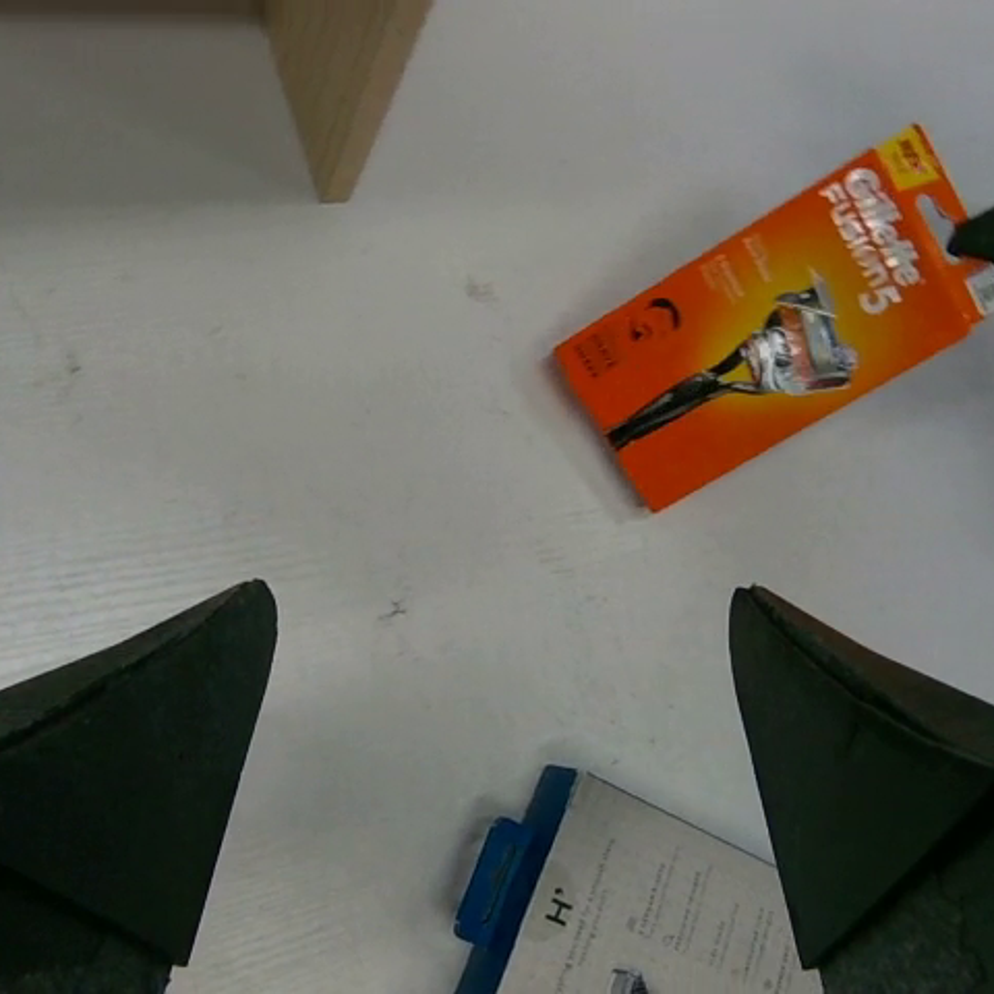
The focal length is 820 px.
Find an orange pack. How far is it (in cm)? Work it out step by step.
Location: (837, 290)
Edge pixels: (607, 437), (963, 214)
Size in the image = √((963 - 607)² + (437 - 214)²) = 420 px
Physical size ≈ 19.6 cm
Distance from the camera = focal length · physical size / size in the image = 820 · 19.6 / 420 = 38.3 cm
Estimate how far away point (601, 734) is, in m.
0.399
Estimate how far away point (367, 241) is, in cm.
40.4
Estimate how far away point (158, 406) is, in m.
0.346
